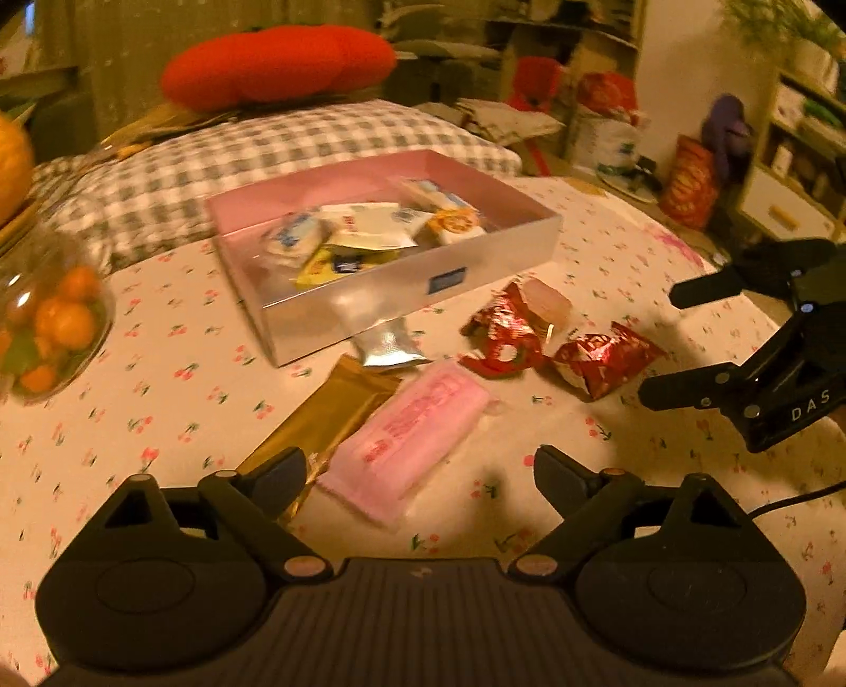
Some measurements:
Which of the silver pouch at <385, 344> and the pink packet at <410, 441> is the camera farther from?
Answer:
the silver pouch
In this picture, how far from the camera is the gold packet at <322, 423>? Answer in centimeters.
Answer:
19.5 centimeters
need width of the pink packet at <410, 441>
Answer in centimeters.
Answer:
3.6 centimeters
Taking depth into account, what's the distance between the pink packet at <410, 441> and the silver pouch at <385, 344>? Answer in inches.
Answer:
2.9 inches
